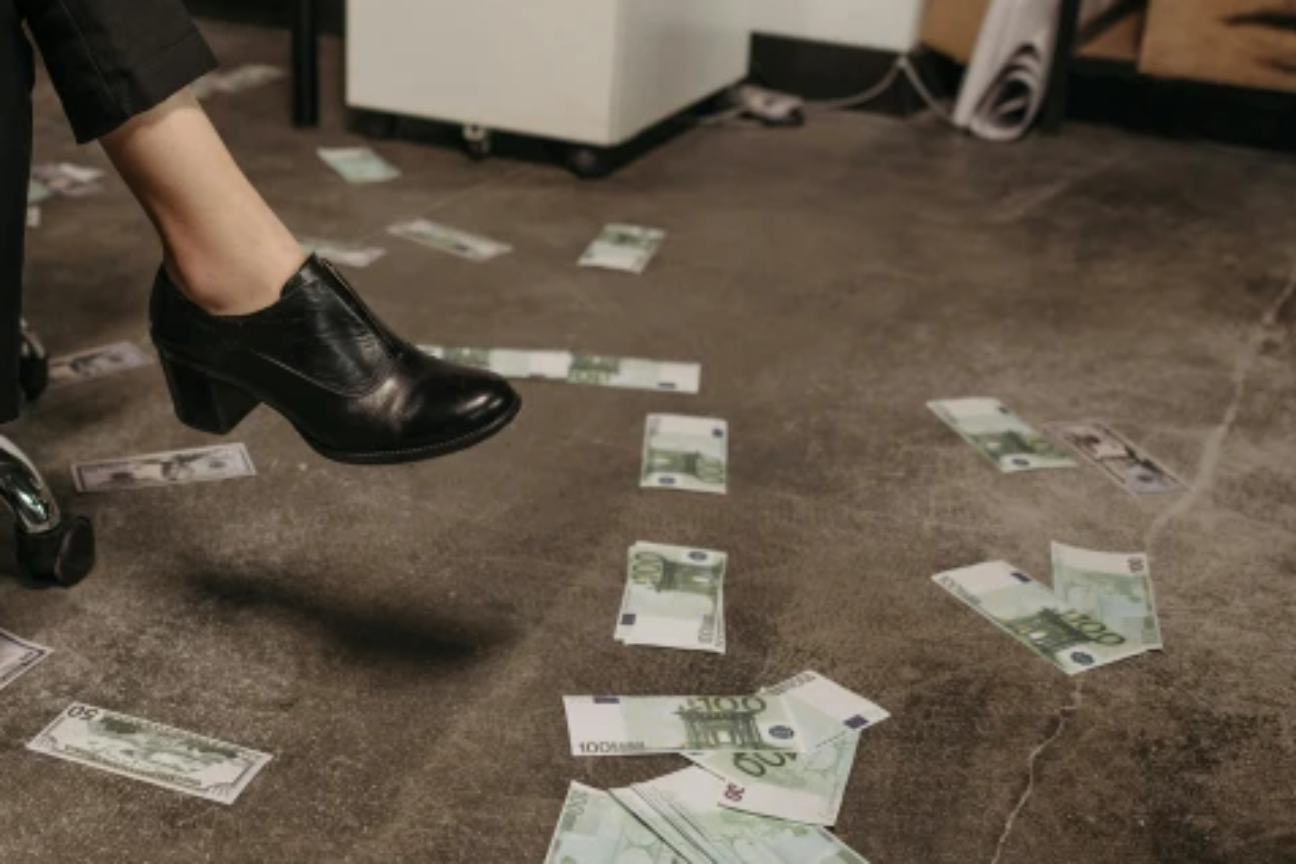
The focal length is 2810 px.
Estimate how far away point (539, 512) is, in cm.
227.5
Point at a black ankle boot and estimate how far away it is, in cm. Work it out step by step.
Location: (321, 373)
Endpoints: (148, 324), (509, 422)
Apparent size = √((509 − 148)² + (422 − 324)²) = 374 px
True size ≈ 25.3 cm
Depth = focal length × true size ÷ apparent size = 2810 × 25.3 ÷ 374 = 190.1 cm
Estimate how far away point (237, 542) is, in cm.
222.9
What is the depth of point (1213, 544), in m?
2.193
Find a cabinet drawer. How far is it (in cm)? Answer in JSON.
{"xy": [484, 6], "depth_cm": 321.0}
